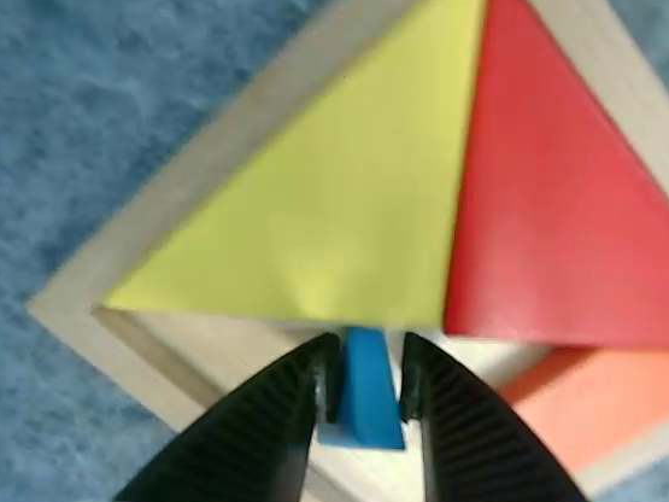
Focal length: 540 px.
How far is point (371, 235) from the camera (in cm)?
10.5
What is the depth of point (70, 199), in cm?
11.4
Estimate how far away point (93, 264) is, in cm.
11.1
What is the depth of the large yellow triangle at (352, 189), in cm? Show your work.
Real size ~ 4.3 cm
Endpoints: (289, 123), (444, 286)
Size in the image = sqrt((444 - 289)**2 + (286 - 123)**2) = 225 px
Depth = focal length * real size / size in the image = 540 * 4.3 / 225 = 10.3 cm
